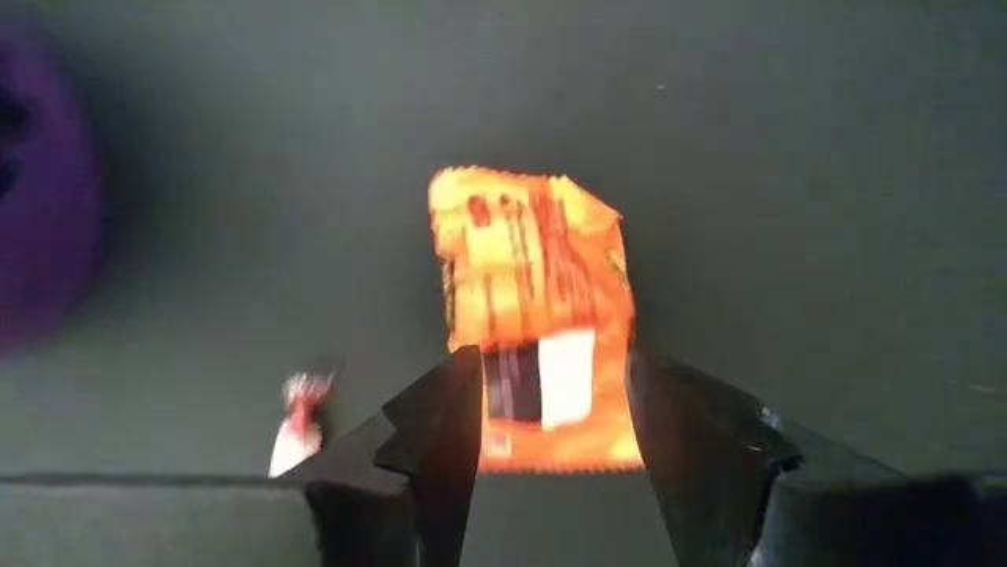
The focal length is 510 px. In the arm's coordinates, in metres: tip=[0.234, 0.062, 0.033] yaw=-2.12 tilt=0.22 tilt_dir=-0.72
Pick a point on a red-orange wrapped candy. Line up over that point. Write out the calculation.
Red-orange wrapped candy: at (532, 300)
Where the gripper would land: (543, 351)
Error right in the picture ≈ -0.003 m
Error up in the picture ≈ 0.013 m
Picture right, in the arm's axes = (cos(yaw), sin(yaw)) = (cos(-2.12), sin(-2.12)) = (-0.522, -0.853)
Picture up, in the arm's axes = (-sin(yaw), cos(yaw)) = (0.853, -0.522)
Move = error right × picture right + error up × picture up = -0.003 × (-0.522, -0.853) + 0.013 × (0.853, -0.522) = (0.013, -0.004) m
Target = tip + move = (0.234, 0.062) + (0.013, -0.004) = (0.247, 0.058) m
Length of the move = √(0.013² + (-0.004)²) = 0.014 m
Lined up already (within 0.02 m)? 0.014 < 0.02, so yes
